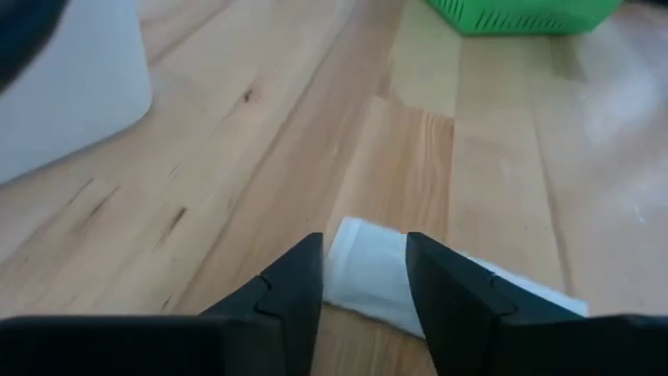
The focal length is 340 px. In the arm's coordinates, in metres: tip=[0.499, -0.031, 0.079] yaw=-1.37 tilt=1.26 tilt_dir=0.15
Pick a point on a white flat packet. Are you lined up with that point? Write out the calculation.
White flat packet: at (365, 274)
Going straight down, the gripper lands at: (362, 268)
Offset right in the image ≈ 0.002 m
Offset up in the image ≈ -0.001 m
Image right, in the arm's axes = (cos(yaw), sin(yaw)) = (cos(-1.37), sin(-1.37)) = (0.199, -0.980)
Image up, in the arm's axes = (-sin(yaw), cos(yaw)) = (0.980, 0.199)
Move = offset right × image right + offset up × image up = 0.002 × (0.199, -0.980) + (-0.001) × (0.980, 0.199) = (-0.001, -0.002) m
Target = tip + move = (0.499, -0.031) + (-0.001, -0.002) = (0.498, -0.033) m
Length of the move = √((-0.001)² + (-0.002)²) = 0.002 m
Lined up (within 0.02 m)? 0.002 < 0.02, so yes
